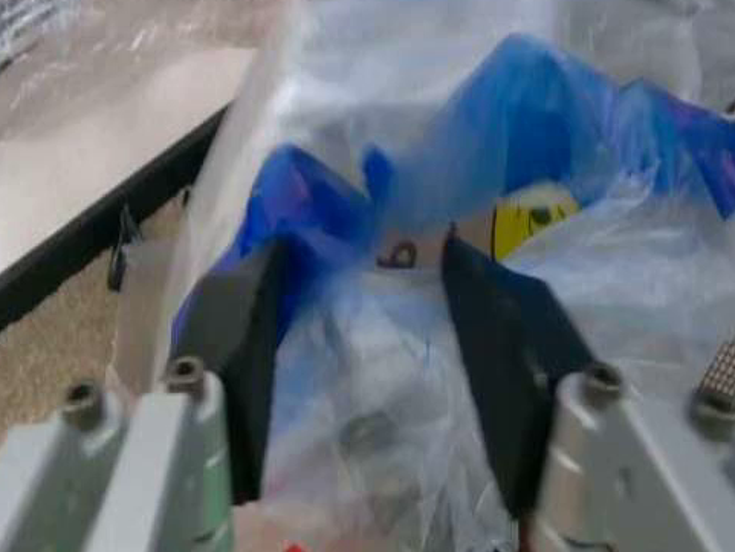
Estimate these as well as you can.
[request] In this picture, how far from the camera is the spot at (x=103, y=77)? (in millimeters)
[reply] Approximately 354 mm
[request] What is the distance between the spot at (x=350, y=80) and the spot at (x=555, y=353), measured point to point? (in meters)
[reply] Approximately 0.092 m
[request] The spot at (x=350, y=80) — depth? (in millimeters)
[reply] Approximately 156 mm
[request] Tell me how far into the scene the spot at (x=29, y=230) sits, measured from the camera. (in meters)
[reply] Approximately 0.442 m
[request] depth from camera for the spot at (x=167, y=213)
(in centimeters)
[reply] Approximately 55.2 cm
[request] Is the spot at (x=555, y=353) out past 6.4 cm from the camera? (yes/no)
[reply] Yes
